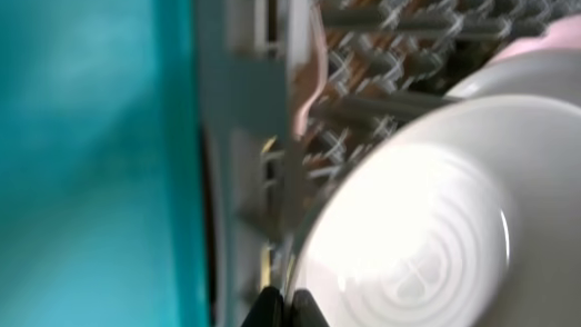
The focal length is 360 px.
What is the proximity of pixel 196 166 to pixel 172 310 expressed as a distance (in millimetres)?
109

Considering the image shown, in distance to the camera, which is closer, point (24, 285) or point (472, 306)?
point (472, 306)

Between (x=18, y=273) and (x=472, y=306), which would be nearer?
(x=472, y=306)

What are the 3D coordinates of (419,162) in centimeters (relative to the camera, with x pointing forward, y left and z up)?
(12.0, -4.3, 0.0)

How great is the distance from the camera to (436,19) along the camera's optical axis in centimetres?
20.5

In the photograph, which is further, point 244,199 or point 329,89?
point 329,89

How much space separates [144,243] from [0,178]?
0.084m

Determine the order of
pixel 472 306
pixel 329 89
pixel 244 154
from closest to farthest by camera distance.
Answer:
pixel 472 306 → pixel 244 154 → pixel 329 89

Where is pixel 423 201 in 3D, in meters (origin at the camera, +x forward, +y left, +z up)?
(0.126, -0.046, -0.013)

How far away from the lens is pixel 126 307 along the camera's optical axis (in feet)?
0.752

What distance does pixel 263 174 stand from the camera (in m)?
0.170

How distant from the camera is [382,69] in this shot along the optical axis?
281mm

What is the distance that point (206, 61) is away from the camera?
0.192 m

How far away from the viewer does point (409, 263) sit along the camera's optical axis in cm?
12.9

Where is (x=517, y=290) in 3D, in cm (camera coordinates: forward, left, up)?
(13.3, -8.5, -4.8)

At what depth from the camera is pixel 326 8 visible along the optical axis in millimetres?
243

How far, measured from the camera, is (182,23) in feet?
0.649

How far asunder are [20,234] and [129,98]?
0.301 ft

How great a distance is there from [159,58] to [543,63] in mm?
260

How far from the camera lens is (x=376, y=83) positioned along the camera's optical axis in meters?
0.283

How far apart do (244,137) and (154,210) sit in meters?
0.090

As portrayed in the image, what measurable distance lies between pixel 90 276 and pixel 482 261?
0.209 m

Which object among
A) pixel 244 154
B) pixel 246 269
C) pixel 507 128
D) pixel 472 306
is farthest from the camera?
pixel 246 269
